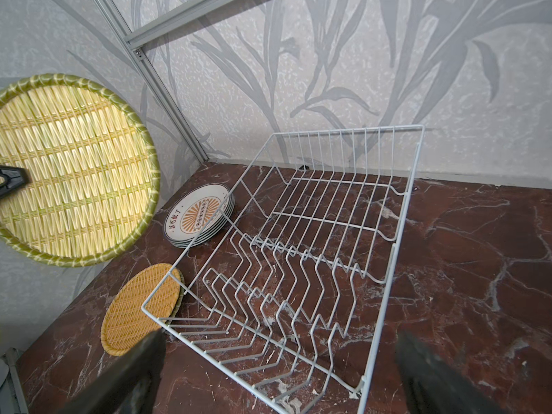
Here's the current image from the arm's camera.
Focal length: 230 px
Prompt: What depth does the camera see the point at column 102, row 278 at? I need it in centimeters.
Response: 64.3 centimeters.

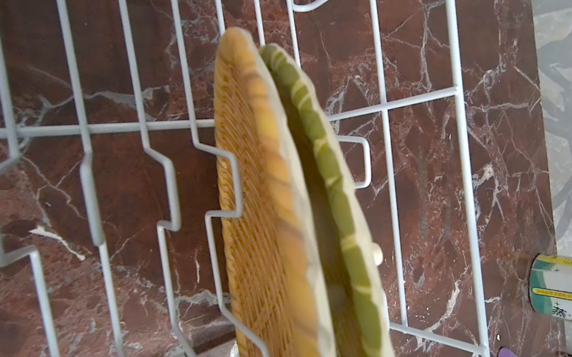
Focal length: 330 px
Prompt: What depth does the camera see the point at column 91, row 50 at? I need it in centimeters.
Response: 19.9 centimeters.

